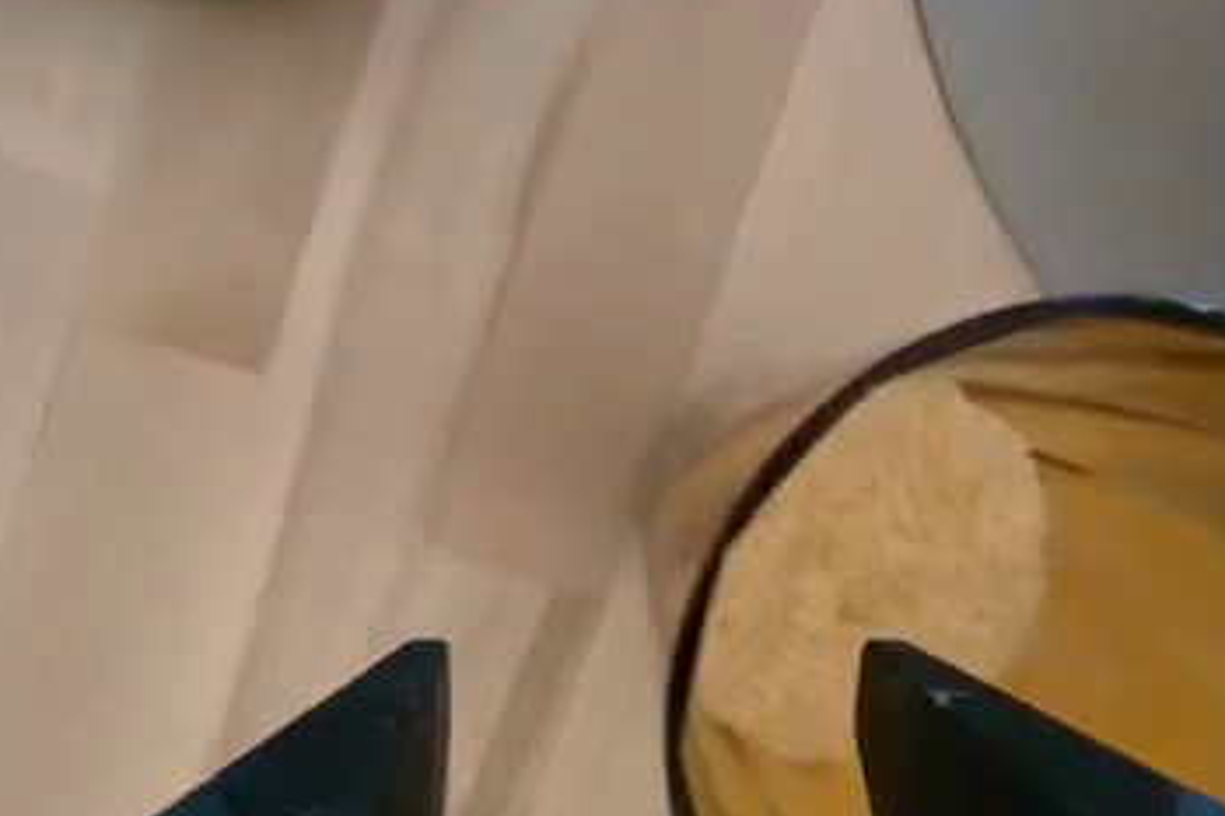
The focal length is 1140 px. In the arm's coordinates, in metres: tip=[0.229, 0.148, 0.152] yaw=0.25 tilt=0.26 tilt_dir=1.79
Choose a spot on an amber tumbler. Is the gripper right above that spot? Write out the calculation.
Amber tumbler: pixel (1167, 649)
Spot straight below the gripper: (585, 496)
Gap right in the picture ≈ 0.150 m
Gap up in the picture ≈ -0.040 m
Picture right, in the arm's axes = (cos(yaw), sin(yaw)) = (cos(0.25), sin(0.25)) = (0.969, 0.247)
Picture up, in the arm's axes = (-sin(yaw), cos(yaw)) = (-0.247, 0.969)
Move = gap right * picture right + gap up * picture up = 0.150 * (0.969, 0.247) + (-0.040) * (-0.247, 0.969) = (0.155, -0.002) m
Goal = tip + move = (0.229, 0.148) + (0.155, -0.002) = (0.384, 0.146) m
Distance to move = sqrt(0.155^2 + (-0.002)^2) = 0.155 m
Lined up (within 0.02 m)? 0.155 >= 0.02, so no
